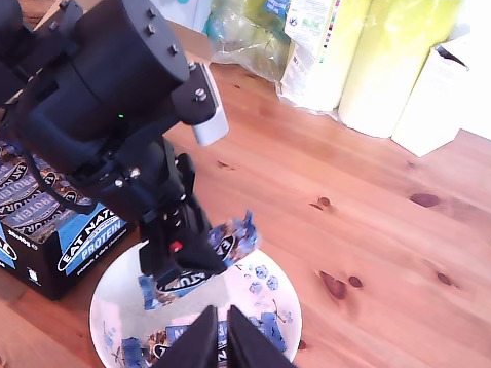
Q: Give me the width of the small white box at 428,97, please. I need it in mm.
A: Roughly 72 millimetres
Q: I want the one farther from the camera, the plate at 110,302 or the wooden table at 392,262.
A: The wooden table
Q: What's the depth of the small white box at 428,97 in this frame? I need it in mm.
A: Roughly 647 millimetres
